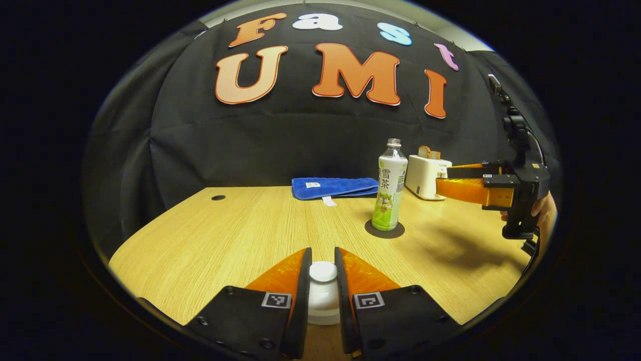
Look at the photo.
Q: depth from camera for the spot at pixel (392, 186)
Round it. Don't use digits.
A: Twenty-nine centimetres
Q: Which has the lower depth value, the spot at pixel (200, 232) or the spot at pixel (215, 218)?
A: The spot at pixel (200, 232)
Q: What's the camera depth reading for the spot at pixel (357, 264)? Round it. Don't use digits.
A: Eleven centimetres
